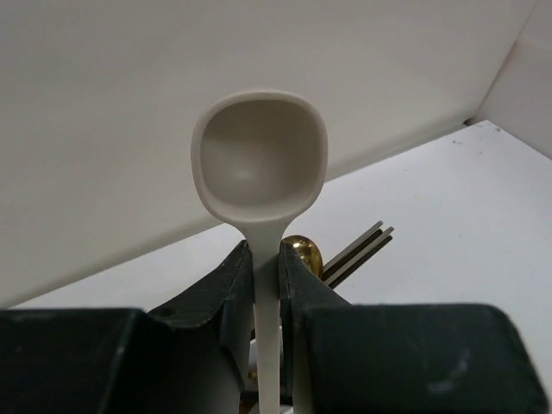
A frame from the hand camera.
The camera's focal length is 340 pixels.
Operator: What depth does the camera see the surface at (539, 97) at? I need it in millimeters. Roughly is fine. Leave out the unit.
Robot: 550
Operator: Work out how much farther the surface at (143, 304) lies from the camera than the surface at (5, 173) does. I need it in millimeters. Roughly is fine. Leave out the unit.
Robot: 99
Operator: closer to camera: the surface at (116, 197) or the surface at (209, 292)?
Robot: surface at (209, 292)
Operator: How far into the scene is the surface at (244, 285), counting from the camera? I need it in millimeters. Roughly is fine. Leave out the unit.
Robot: 106
